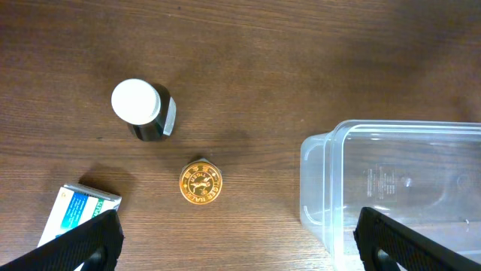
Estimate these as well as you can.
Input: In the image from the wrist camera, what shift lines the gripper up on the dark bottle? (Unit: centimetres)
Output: 6.5 cm to the left / 2.0 cm up.
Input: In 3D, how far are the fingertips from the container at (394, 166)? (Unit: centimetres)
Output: 30.1 cm.
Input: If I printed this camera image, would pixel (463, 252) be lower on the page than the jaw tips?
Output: Yes.
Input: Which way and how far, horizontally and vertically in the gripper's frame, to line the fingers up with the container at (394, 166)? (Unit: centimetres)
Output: 20.2 cm to the right / 10.4 cm down.
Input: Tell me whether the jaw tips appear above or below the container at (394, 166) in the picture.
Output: Below.
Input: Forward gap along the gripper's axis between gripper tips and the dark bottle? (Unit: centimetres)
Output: 8.7 cm.
